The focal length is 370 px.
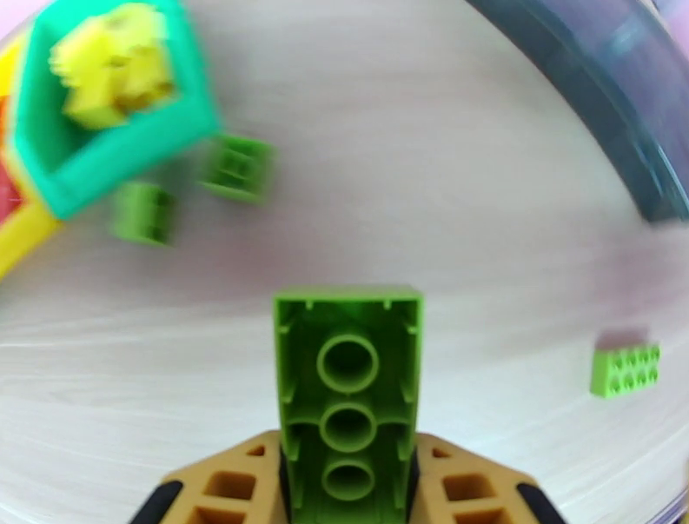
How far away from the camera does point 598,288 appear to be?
0.205 m

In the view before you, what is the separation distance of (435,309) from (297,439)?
14.2 cm

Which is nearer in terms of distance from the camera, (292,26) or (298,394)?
(298,394)

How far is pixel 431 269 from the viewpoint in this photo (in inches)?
7.99

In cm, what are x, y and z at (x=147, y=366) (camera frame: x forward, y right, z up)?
(19.2, -12.1, -6.3)

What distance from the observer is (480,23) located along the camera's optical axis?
0.226m

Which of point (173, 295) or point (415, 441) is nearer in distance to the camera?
point (415, 441)

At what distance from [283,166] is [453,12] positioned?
0.614 ft

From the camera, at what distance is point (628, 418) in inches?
7.65

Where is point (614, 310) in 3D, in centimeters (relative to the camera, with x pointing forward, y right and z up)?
(20.4, 19.3, -3.4)

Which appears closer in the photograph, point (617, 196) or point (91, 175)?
point (91, 175)

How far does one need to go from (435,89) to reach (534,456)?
0.832 ft

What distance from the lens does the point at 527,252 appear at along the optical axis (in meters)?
0.206

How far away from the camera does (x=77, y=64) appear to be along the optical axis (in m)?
0.156

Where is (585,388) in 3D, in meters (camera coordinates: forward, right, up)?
(0.197, 0.165, -0.085)

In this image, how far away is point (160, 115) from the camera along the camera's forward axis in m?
0.165

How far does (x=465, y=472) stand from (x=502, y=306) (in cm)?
15.2

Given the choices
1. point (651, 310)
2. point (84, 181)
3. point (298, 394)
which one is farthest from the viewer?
point (651, 310)

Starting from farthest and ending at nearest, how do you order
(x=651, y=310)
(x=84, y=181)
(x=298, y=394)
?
(x=651, y=310), (x=84, y=181), (x=298, y=394)

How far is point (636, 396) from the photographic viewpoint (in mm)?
196

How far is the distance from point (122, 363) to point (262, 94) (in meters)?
0.194

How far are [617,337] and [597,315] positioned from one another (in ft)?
0.095

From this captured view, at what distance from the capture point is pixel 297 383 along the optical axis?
75 millimetres
